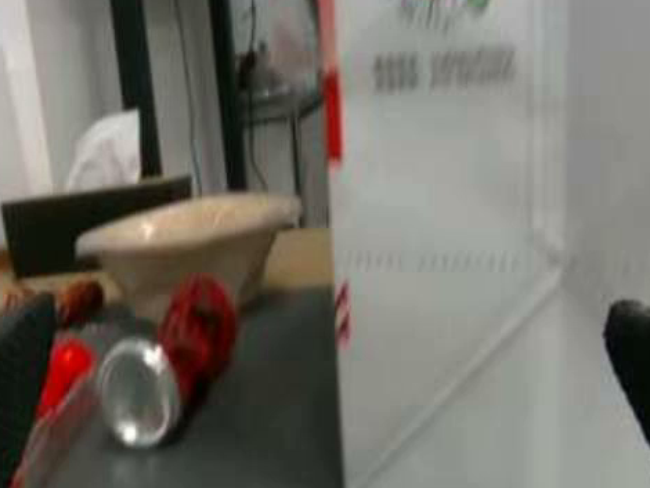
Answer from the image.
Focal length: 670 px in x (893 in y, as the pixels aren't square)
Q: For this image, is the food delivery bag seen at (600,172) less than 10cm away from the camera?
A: no
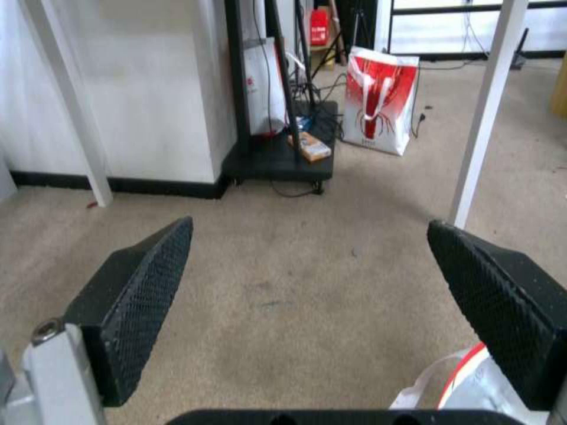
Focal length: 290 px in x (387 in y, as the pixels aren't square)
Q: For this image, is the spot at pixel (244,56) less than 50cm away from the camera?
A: no
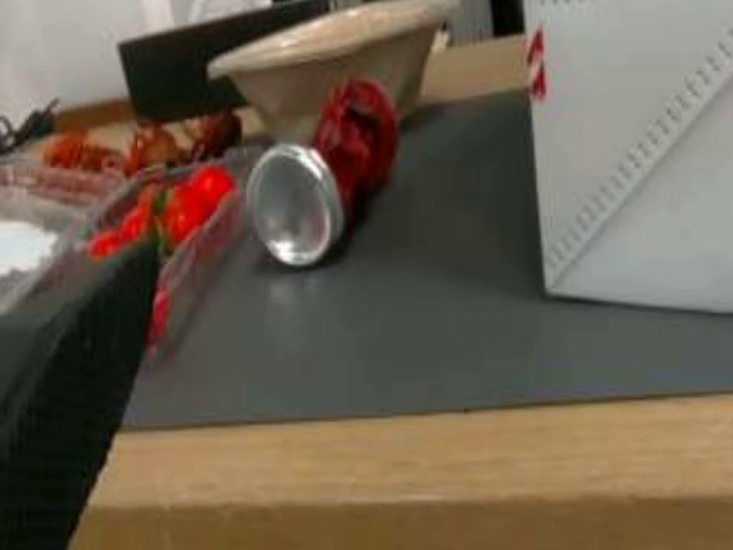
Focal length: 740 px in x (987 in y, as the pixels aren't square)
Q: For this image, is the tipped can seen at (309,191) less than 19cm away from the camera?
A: no
